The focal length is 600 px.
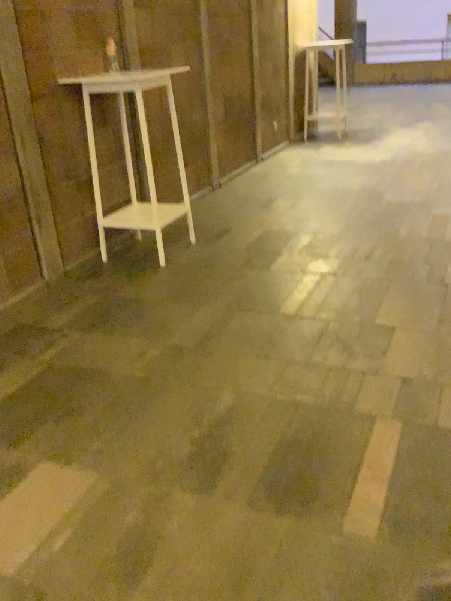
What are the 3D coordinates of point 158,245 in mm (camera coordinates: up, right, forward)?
(355, -437, 3895)

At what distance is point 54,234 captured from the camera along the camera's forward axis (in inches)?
145

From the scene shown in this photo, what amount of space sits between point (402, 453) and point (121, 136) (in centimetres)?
307

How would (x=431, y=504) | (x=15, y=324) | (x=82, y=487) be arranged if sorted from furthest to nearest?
(x=15, y=324), (x=82, y=487), (x=431, y=504)

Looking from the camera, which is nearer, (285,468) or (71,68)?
(285,468)

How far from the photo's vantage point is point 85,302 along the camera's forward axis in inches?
137

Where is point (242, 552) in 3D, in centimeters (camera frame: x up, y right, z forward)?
(-72, 5, 172)

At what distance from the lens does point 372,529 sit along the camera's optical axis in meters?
1.76

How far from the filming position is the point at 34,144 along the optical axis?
11.3 ft

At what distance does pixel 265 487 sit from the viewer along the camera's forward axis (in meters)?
1.97

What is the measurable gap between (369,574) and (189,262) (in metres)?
2.66

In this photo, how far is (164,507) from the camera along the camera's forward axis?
1.92m

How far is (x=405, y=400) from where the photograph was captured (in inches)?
92.8

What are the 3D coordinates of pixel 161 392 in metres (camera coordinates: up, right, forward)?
(-0.38, -0.27, 2.52)

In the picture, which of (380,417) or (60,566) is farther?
(380,417)

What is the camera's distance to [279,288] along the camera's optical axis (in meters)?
3.46

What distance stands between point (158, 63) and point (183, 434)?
136 inches

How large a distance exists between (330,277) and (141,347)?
1.25 m

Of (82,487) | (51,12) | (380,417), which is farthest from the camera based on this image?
(51,12)

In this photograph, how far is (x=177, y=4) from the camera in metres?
4.88

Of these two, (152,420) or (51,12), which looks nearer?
(152,420)

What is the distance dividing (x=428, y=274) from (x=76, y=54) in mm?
2555

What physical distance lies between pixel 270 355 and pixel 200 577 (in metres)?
1.25
